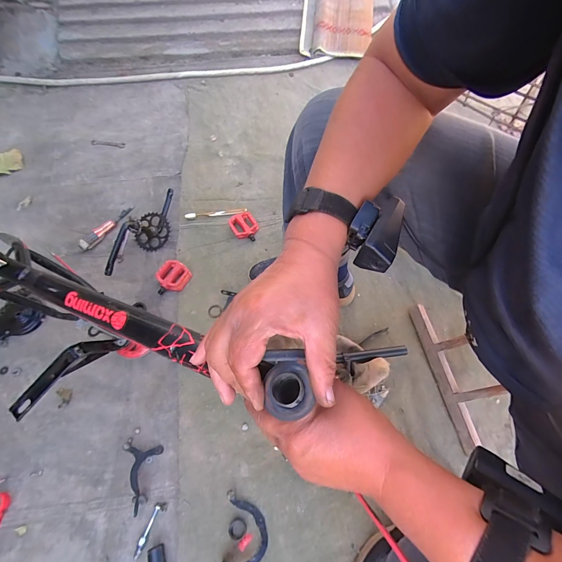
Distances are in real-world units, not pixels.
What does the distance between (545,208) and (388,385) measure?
0.575m

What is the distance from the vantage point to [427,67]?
0.233 meters

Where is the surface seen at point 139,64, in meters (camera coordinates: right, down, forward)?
(-0.580, -0.886, 1.250)

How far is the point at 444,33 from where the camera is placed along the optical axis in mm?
215

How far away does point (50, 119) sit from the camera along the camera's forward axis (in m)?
1.110

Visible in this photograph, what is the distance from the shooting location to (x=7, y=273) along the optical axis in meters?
0.418

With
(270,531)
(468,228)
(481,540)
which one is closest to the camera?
(481,540)

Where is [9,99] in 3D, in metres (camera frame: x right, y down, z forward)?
(-1.012, -0.677, 1.138)

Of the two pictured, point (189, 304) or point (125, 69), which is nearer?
point (189, 304)

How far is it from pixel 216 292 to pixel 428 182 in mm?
567

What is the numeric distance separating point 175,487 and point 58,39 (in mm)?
1653

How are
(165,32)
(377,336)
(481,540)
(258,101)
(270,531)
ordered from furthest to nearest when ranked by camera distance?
1. (165,32)
2. (258,101)
3. (377,336)
4. (270,531)
5. (481,540)

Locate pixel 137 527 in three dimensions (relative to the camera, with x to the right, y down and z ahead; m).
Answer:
(-0.263, 0.452, 0.559)

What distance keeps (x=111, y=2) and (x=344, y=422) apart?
1.727m

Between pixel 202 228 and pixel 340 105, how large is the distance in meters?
0.670

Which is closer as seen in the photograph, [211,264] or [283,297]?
[283,297]

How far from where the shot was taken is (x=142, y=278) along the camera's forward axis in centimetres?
82.3

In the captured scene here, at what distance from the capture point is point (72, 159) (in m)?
1.026

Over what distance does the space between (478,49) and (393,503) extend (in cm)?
32.7

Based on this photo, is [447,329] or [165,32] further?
[165,32]

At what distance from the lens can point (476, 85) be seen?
0.236m

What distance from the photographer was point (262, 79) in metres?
1.201

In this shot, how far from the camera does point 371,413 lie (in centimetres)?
25.7
